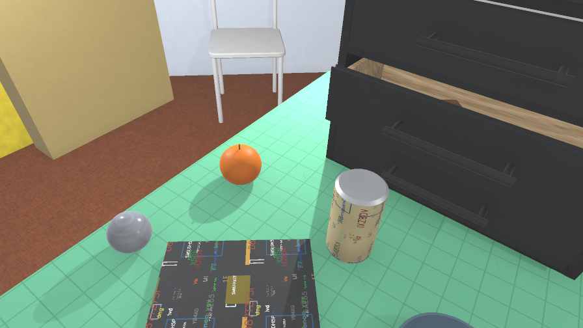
Comparing how far the ball seen at (129, 232) and the point at (491, 6) are from the camera, the nearer is the point at (491, 6).
Comparing how far the can seen at (355, 215) and the point at (446, 198) are from the camera, the nearer is the can seen at (355, 215).
Comparing how far the point at (398, 77) and the point at (580, 240) are from the camera, the nearer is the point at (580, 240).
